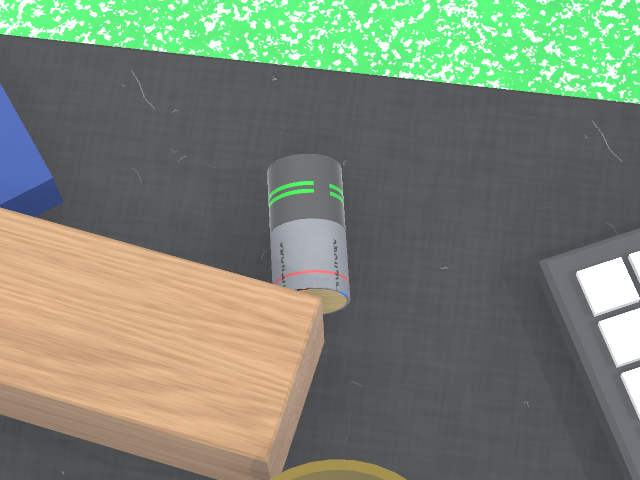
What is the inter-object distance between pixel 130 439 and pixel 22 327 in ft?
0.164

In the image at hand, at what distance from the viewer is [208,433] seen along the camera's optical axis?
47.2cm

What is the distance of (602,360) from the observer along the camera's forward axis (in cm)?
50.9

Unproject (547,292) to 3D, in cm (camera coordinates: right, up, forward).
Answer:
(7.8, -1.8, 52.7)

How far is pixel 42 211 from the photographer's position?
0.550m

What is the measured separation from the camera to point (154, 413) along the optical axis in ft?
1.558

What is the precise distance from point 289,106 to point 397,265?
0.074 m

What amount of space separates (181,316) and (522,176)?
14.1 centimetres

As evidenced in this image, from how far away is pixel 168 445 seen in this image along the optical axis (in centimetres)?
48.7

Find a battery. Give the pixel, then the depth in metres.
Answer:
(309, 228), 0.517 metres

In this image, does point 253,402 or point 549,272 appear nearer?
point 253,402

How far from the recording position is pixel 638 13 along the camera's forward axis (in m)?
1.345

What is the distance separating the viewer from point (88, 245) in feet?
1.634

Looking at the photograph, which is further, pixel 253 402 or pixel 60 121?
pixel 60 121

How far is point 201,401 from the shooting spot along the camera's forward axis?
476mm

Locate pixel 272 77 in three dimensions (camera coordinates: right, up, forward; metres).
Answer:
(-0.018, 0.060, 0.571)

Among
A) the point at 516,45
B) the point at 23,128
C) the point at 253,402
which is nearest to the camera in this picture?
the point at 253,402

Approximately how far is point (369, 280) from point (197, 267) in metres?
0.071
